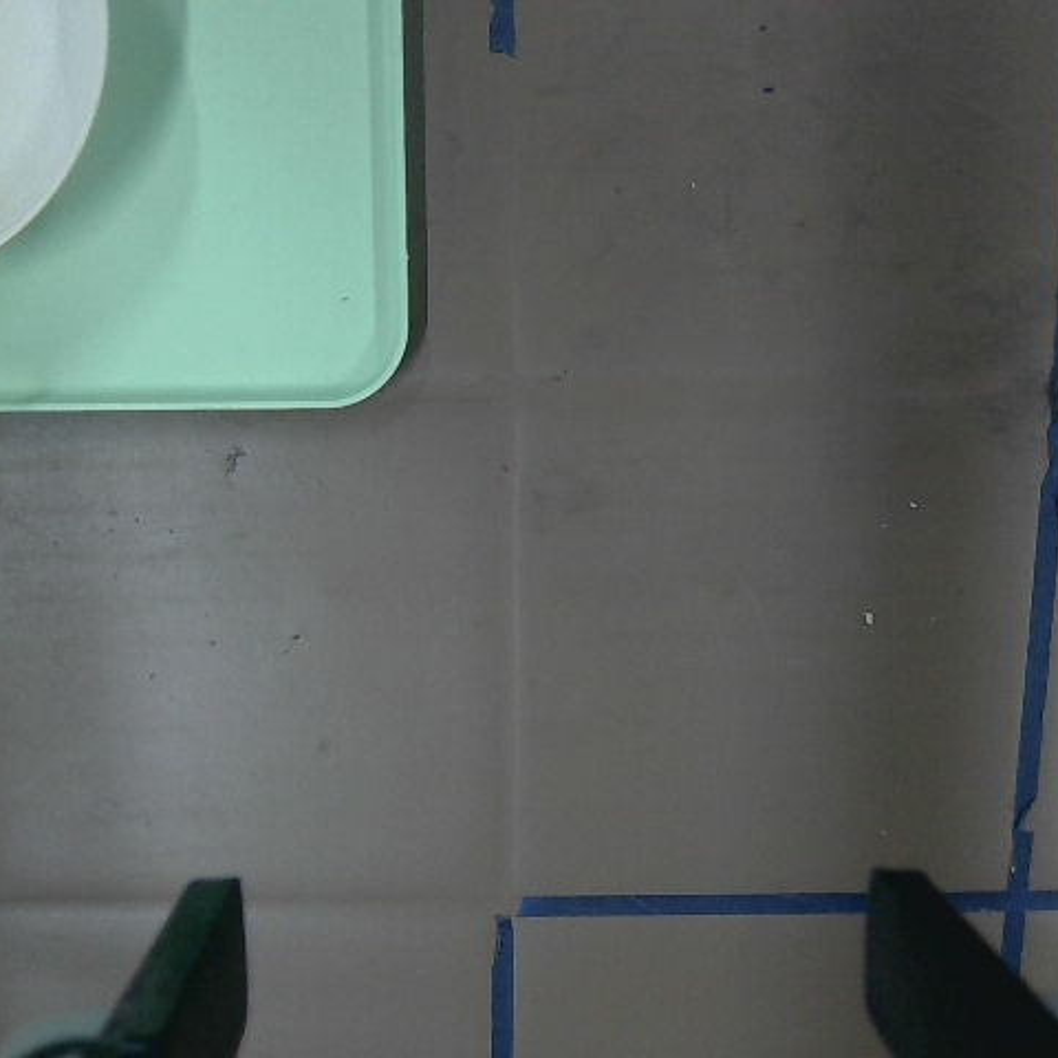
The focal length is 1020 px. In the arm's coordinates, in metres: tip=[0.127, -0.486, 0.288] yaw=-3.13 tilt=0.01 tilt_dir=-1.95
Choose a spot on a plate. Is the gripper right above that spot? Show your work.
Plate: at (36, 54)
Going straight down, the gripper lands at: (504, 604)
Error right in the picture: about -0.182 m
Error up in the picture: about 0.229 m
Picture right, in the arm's axes = (cos(yaw), sin(yaw)) = (cos(-3.13), sin(-3.13)) = (-1.000, -0.012)
Picture up, in the arm's axes = (-sin(yaw), cos(yaw)) = (0.012, -1.000)
Move = error right * picture right + error up * picture up = -0.182 * (-1.000, -0.012) + 0.229 * (0.012, -1.000) = (0.185, -0.227) m
New position = tip + move = (0.127, -0.486) + (0.185, -0.227) = (0.312, -0.713) m
Distance to move = sqrt(0.185^2 + (-0.227)^2) = 0.293 m
Lined up (within 0.02 m)? 0.293 >= 0.02, so no
